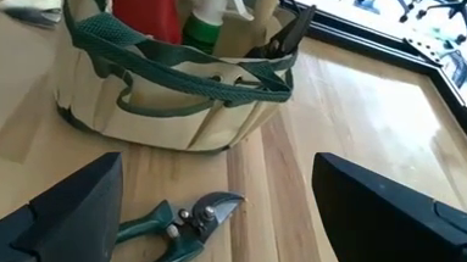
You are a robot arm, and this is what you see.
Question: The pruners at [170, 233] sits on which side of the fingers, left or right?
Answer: left

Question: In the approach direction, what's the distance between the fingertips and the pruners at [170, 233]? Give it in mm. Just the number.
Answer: 156

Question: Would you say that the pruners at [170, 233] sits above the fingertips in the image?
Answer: no

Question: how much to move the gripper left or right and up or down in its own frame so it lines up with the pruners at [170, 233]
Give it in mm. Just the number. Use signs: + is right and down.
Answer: -26, 152

